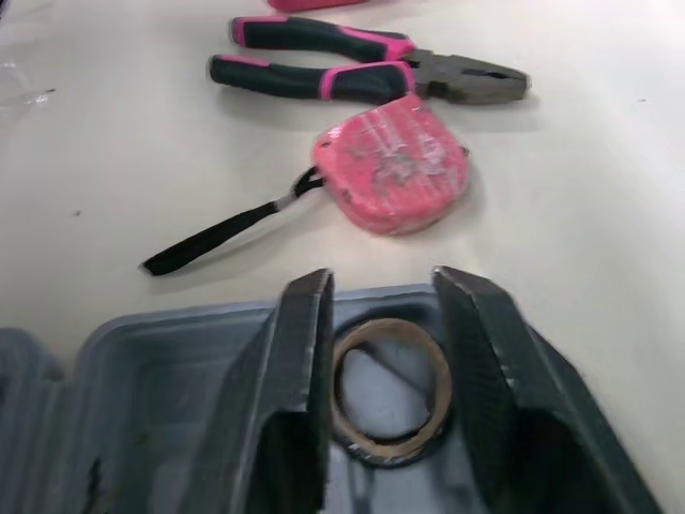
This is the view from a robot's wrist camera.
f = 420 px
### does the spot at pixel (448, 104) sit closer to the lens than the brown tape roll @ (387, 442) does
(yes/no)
No

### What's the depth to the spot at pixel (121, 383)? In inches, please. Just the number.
4.9

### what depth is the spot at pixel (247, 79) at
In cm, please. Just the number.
19.2

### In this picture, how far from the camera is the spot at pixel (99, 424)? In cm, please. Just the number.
11.5

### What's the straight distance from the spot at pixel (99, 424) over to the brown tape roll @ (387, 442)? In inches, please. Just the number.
3.2

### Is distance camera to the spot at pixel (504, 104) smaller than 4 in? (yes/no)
No

